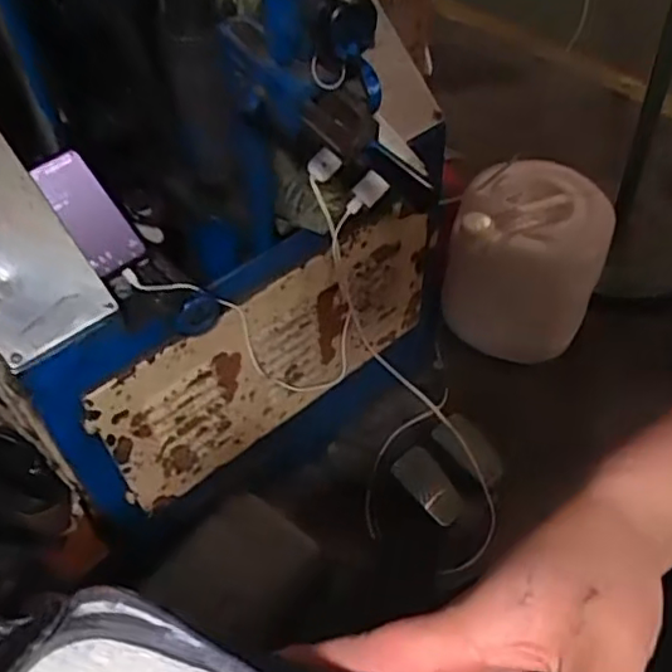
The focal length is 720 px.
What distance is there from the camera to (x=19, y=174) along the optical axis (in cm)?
78.1

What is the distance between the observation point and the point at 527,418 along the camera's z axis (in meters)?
1.511

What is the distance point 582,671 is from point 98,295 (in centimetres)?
67.7

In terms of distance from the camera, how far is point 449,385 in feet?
4.771

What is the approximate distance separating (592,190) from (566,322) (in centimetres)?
26.7

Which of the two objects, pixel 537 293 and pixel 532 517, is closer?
pixel 532 517

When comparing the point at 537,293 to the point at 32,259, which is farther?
the point at 537,293

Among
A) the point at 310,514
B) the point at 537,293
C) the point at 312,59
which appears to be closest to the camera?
the point at 312,59

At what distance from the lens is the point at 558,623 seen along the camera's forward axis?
245mm

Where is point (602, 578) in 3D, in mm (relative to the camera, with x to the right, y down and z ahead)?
(94, 85, 249)

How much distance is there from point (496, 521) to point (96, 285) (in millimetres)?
789

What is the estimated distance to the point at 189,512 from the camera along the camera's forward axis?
1.131 metres

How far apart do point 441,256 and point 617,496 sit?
1026 mm

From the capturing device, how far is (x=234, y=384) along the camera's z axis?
100.4 centimetres

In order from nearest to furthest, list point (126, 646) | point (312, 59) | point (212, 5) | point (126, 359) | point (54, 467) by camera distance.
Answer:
point (126, 646)
point (312, 59)
point (212, 5)
point (126, 359)
point (54, 467)

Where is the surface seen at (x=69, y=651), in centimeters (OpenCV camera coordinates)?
(-8.1, 9.6, 22.3)

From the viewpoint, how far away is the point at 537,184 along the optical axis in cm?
137.8

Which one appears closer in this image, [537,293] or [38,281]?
[38,281]

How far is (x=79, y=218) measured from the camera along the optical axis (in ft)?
2.810

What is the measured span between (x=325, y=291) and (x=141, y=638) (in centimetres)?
81.0

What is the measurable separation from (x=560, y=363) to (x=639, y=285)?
0.507 metres

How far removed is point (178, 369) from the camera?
91.1cm

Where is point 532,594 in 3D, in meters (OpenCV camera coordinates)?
(0.069, 0.091, 0.250)
